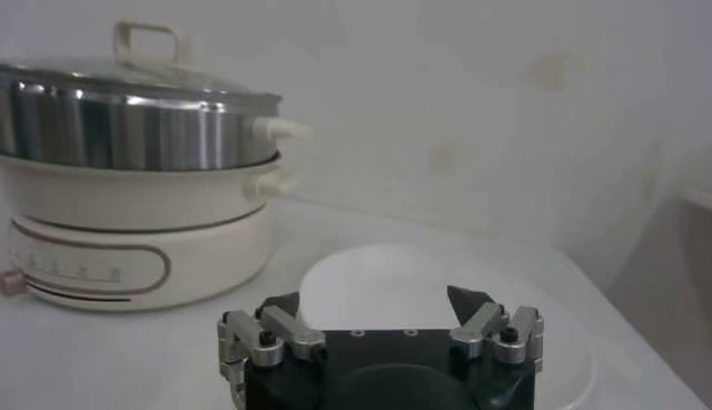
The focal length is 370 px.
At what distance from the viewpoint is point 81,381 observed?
286mm

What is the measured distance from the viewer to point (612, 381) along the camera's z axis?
1.213 feet

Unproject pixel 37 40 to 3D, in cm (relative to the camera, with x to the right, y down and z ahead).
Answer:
(-72.5, -37.8, 82.4)

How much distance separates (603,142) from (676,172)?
0.138 m

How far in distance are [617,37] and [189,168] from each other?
2.295ft

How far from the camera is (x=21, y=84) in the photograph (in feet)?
0.966

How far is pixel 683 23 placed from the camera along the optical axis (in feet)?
1.950

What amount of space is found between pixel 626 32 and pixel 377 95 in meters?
0.432

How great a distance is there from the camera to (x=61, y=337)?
330mm

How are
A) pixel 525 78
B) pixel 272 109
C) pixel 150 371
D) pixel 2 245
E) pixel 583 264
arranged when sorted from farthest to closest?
pixel 583 264 > pixel 525 78 > pixel 2 245 > pixel 272 109 > pixel 150 371

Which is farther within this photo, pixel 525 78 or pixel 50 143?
pixel 525 78

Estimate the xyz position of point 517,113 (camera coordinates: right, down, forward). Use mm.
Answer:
(292, -178, 681)

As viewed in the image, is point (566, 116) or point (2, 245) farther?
point (566, 116)

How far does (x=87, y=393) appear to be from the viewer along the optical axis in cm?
27.7

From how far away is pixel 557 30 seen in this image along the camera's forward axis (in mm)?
630

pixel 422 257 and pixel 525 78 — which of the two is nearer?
pixel 422 257

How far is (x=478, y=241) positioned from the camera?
2.371ft

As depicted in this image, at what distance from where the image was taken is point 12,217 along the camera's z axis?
357mm

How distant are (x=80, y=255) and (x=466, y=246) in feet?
1.892

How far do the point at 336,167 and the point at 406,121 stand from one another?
17.2 centimetres

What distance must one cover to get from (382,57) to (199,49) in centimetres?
38.5

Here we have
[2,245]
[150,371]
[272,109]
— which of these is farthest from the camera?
[2,245]

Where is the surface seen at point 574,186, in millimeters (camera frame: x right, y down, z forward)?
(408, -43, 698)
